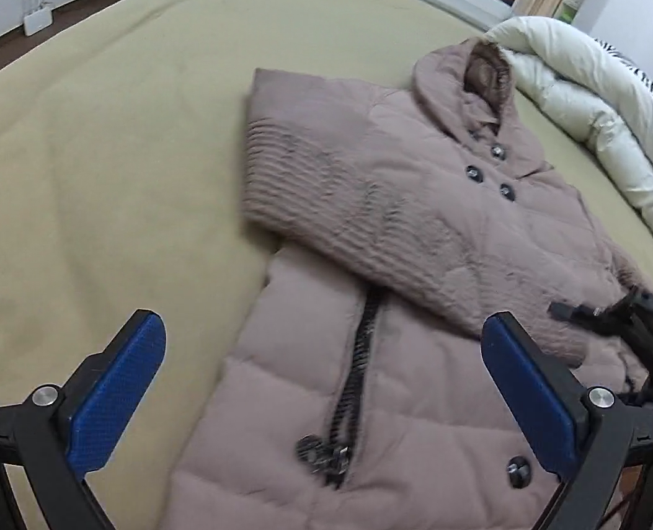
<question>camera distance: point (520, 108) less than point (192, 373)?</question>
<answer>no</answer>
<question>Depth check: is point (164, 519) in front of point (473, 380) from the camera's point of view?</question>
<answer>yes</answer>
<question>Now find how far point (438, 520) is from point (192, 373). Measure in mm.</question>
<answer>Straight line: 183 millimetres.</answer>
